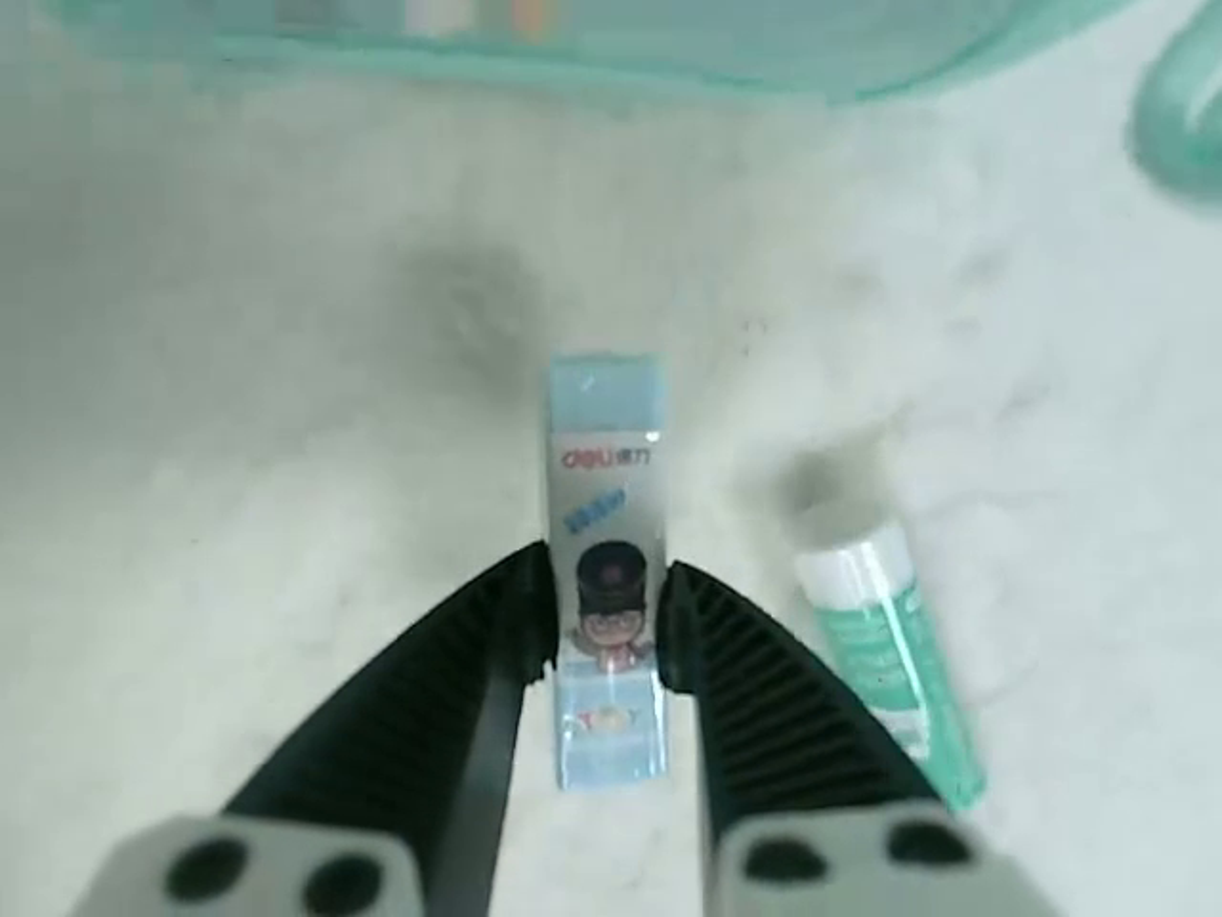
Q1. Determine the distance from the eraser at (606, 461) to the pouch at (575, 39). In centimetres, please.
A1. 7.2 centimetres

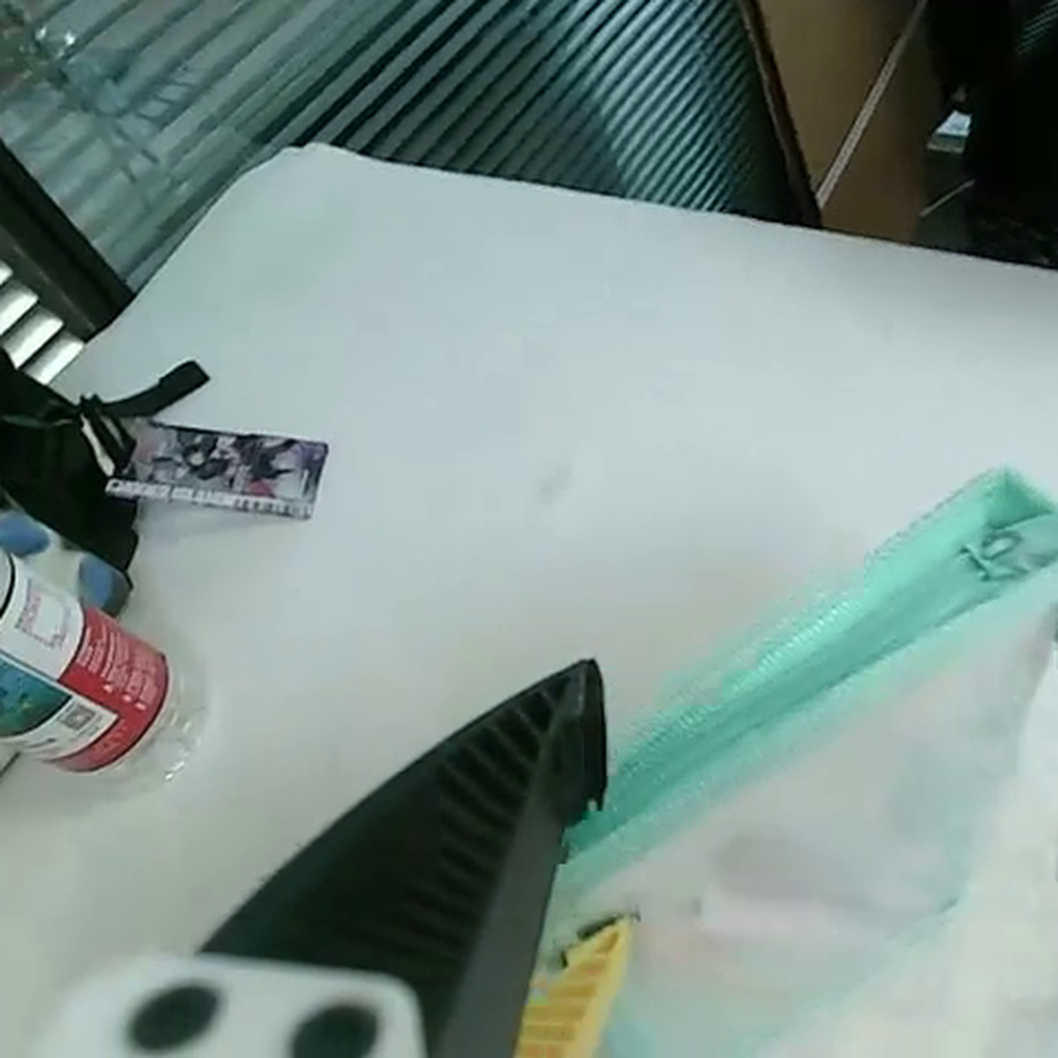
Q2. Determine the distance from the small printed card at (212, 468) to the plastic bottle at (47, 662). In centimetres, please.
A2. 18.1 centimetres

